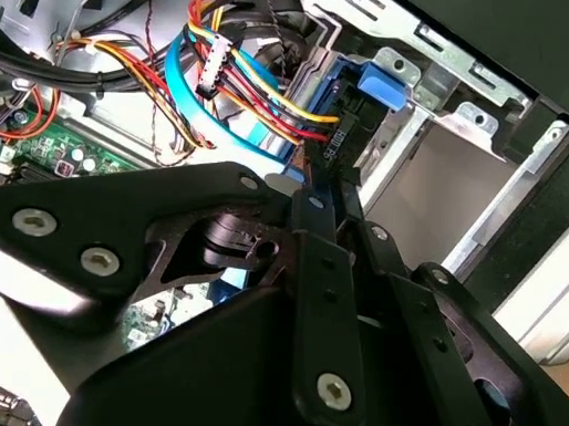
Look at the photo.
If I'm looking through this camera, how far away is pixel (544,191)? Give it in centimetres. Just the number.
15.1
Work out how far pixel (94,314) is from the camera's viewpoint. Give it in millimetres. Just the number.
68
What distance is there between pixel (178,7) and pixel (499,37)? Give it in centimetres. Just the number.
21.8
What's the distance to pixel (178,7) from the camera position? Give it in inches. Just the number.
11.2
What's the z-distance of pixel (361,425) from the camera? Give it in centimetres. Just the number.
6.2
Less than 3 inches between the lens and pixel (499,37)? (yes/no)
No
